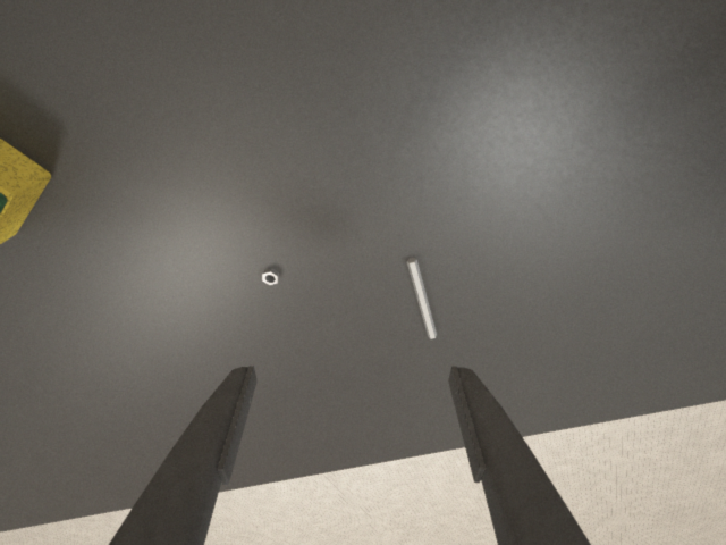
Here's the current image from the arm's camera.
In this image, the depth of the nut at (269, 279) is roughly 24.4 cm.
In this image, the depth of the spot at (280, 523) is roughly 224.6 cm.
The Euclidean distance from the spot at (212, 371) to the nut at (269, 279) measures 12.0 cm.
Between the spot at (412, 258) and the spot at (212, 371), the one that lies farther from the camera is the spot at (212, 371).
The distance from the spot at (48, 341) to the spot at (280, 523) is 248.1 cm.
